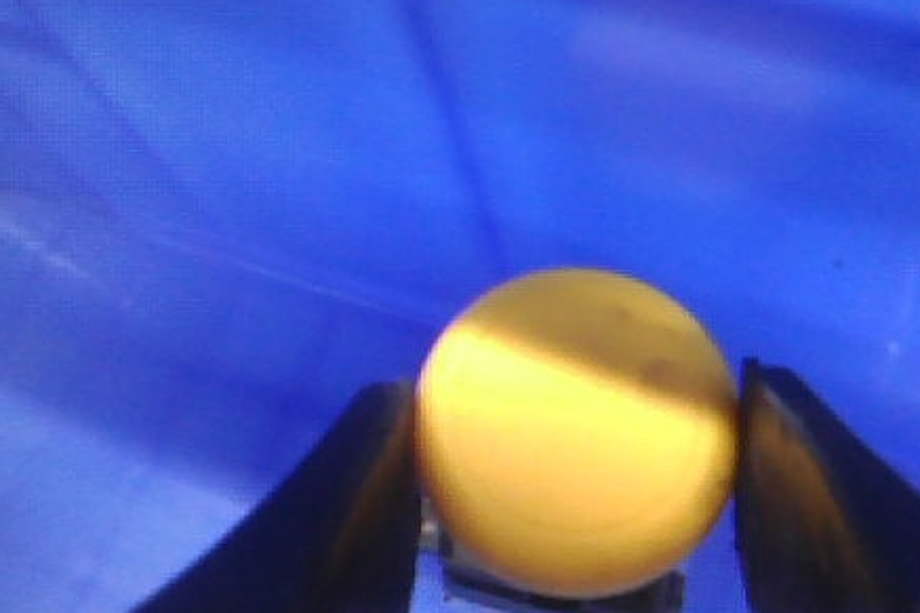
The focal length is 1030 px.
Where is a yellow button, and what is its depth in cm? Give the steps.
Position in the image: (575, 418)
Edges: (575, 268), (575, 599)
Apparent size = 599 - 268 = 331 px
Physical size ≈ 3.6 cm
Distance = focal length * physical size / apparent size = 1030 * 3.6 / 331 = 11.2 cm
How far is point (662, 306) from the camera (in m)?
0.121
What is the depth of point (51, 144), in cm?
18.9
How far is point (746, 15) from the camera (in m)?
0.087
